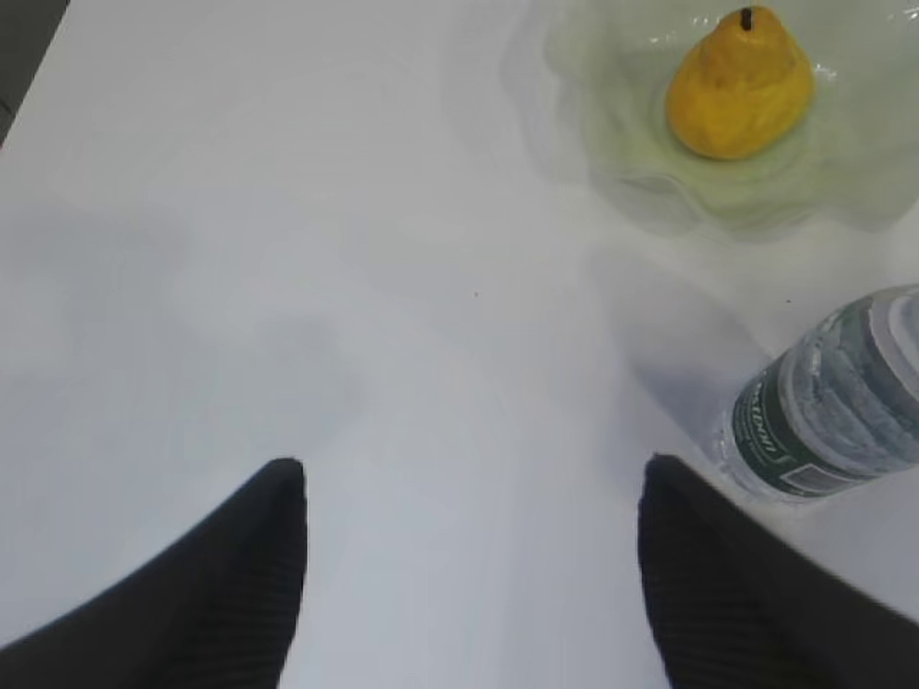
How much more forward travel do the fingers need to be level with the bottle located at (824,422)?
The bottle located at (824,422) is 12.1cm ahead.

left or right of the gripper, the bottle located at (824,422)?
Right!

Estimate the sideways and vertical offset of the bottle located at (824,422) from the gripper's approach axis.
Move the gripper 12.5cm to the right and 5.0cm down.

